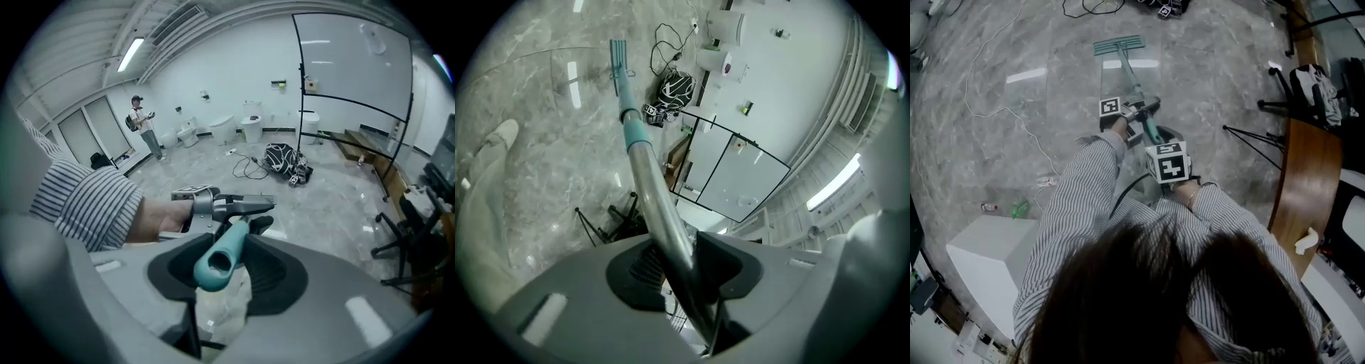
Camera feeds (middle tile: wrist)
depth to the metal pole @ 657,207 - 96 mm
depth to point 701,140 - 2588 mm
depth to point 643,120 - 885 mm
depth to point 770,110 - 1549 mm
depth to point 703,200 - 1761 mm
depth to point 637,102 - 708 mm
